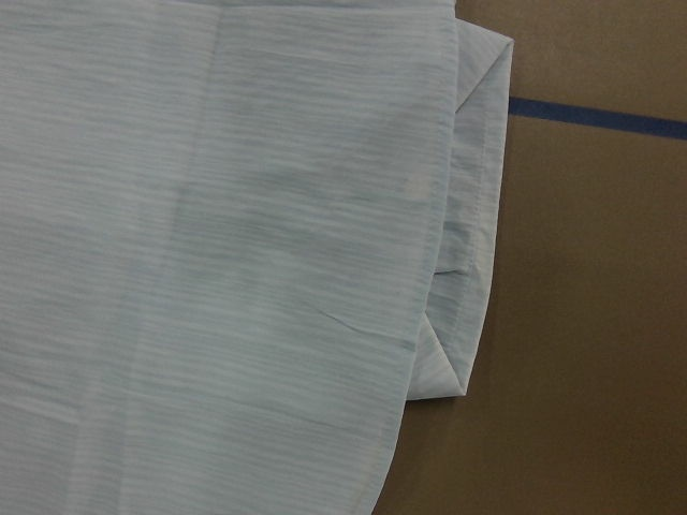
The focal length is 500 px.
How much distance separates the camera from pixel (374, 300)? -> Maybe 28 centimetres.
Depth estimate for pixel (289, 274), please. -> It's roughly 29 centimetres from the lens.
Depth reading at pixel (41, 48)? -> About 31 centimetres from the camera.
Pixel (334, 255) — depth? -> That's 28 centimetres.
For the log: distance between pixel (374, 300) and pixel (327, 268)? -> I get 3 centimetres.
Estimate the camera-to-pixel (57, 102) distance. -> Somewhere near 30 centimetres.
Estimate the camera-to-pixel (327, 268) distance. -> I'd say 28 centimetres.
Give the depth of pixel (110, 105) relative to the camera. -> Somewhere near 30 centimetres.
